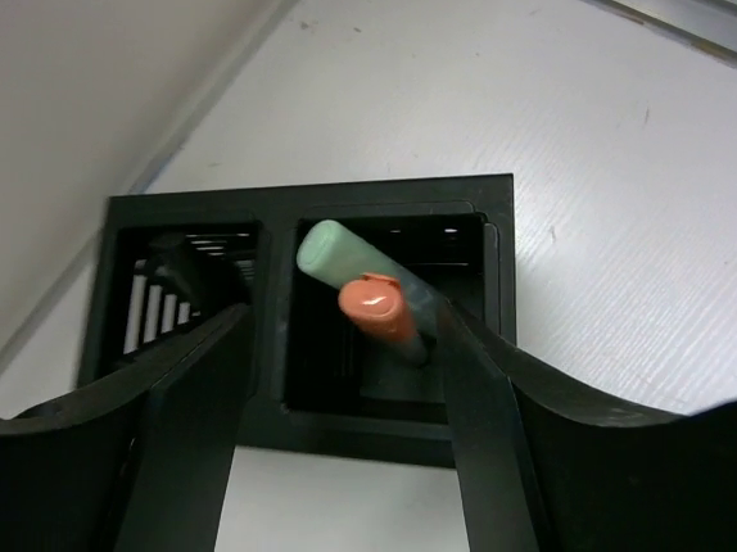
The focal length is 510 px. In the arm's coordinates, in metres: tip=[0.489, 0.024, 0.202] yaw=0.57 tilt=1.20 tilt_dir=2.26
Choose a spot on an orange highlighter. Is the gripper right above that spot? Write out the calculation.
Orange highlighter: pixel (372, 301)
Spot straight below the gripper: (442, 362)
Gap right in the image ≈ 0.000 m
Gap up in the image ≈ 0.009 m
Image right, in the arm's axes = (cos(yaw), sin(yaw)) = (cos(0.57), sin(0.57)) = (0.842, 0.540)
Image up, in the arm's axes = (-sin(yaw), cos(yaw)) = (-0.540, 0.842)
Move = gap right · image right + gap up · image up = 0.000 · (0.842, 0.540) + 0.009 · (-0.540, 0.842) = (-0.005, 0.008) m
Target = tip + move = (0.489, 0.024) + (-0.005, 0.008) = (0.484, 0.032) m
Length of the move = √((-0.005)² + 0.008²) = 0.009 m
Lined up (within 0.02 m)? 0.009 < 0.02, so yes
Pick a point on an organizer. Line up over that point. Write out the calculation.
Organizer: pixel (452, 230)
Spot straight below the gripper: (442, 362)
Gap right in the image ≈ 0.026 m
Gap up in the image ≈ 0.044 m
Image right, in the arm's axes = (cos(yaw), sin(yaw)) = (cos(0.57), sin(0.57)) = (0.842, 0.540)
Image up, in the arm's axes = (-sin(yaw), cos(yaw)) = (-0.540, 0.842)
Move = gap right · image right + gap up · image up = 0.026 · (0.842, 0.540) + 0.044 · (-0.540, 0.842) = (-0.002, 0.051) m
Target = tip + move = (0.489, 0.024) + (-0.002, 0.051) = (0.487, 0.075) m
Length of the move = √((-0.002)² + 0.051²) = 0.051 m
Lined up already (within 0.02 m)? 0.051 ≥ 0.02, so no
